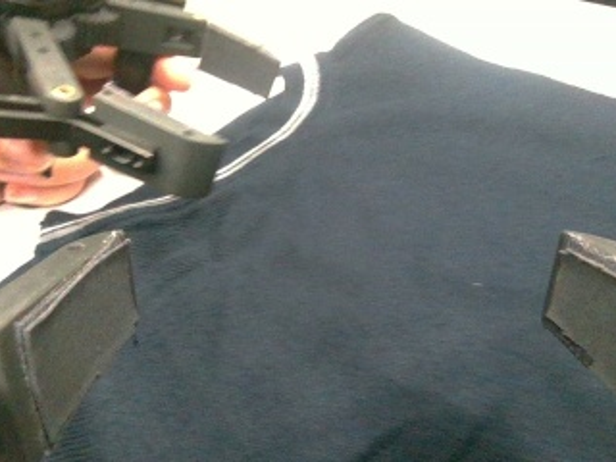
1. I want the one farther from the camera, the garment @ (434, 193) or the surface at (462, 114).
Probably the surface at (462, 114).
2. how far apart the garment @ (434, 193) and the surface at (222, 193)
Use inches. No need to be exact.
Straight line: 4 inches.
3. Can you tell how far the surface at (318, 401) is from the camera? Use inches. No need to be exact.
I'd estimate 5 inches.
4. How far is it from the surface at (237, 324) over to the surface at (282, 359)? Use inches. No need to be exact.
roughly 1 inch
